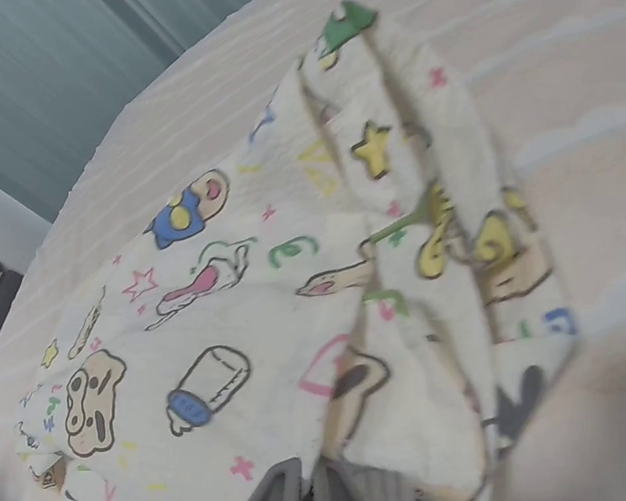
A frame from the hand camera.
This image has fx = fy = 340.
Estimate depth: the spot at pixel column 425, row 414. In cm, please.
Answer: Around 8.0 cm.
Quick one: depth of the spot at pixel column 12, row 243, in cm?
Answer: Around 176.8 cm.
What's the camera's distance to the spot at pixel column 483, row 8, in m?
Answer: Around 0.218 m.
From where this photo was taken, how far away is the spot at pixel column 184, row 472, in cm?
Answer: Around 9.5 cm.
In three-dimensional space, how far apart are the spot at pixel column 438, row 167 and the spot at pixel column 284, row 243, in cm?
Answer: Around 7.1 cm.
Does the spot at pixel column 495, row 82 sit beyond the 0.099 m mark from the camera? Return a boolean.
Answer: True
